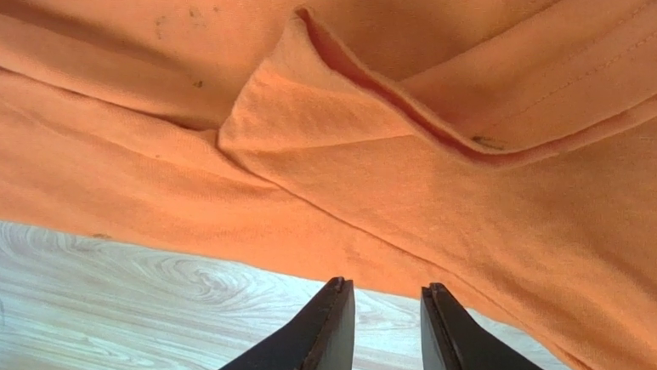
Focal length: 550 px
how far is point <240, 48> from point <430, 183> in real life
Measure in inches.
Roughly 3.3 inches in a straight line.
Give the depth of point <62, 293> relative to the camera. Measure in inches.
Its depth is about 13.7 inches.
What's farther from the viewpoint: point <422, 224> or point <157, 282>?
I'd go with point <157, 282>.
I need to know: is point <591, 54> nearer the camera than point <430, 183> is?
Yes.
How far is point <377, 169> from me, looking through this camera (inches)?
Looks like 7.6 inches.
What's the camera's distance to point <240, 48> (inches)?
Point <240, 48> sits about 8.1 inches away.
